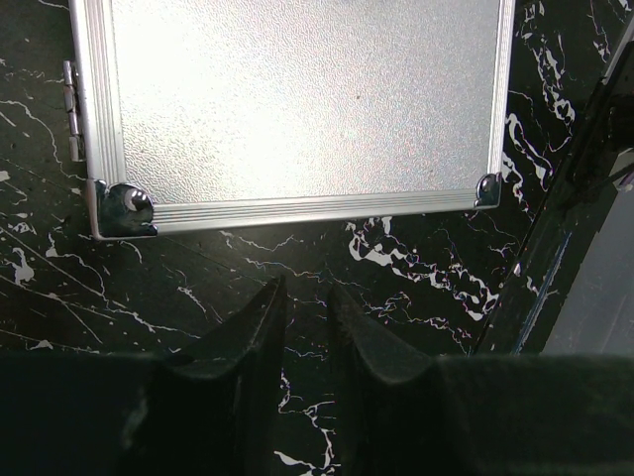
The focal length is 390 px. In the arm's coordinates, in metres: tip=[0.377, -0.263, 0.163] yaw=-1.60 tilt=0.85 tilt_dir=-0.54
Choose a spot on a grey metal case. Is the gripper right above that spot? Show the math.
Grey metal case: at (221, 113)
Spot straight below the gripper: (208, 238)
Offset right in the image ≈ -0.035 m (measured in the arm's xy plane; from this camera angle, the point appears right of the landing spot)
Offset up in the image ≈ 0.060 m
Image right, in the arm's axes = (cos(yaw), sin(yaw)) = (cos(-1.60), sin(-1.60)) = (-0.029, -1.000)
Image up, in the arm's axes = (-sin(yaw), cos(yaw)) = (1.000, -0.029)
Move = offset right · image right + offset up · image up = -0.035 · (-0.029, -1.000) + 0.060 · (1.000, -0.029) = (0.061, 0.033) m
Goal = tip + move = (0.377, -0.263) + (0.061, 0.033) = (0.438, -0.230) m
Distance to move = √(0.061² + 0.033²) = 0.069 m
Lined up (within 0.02 m)? 0.069 ≥ 0.02, so no
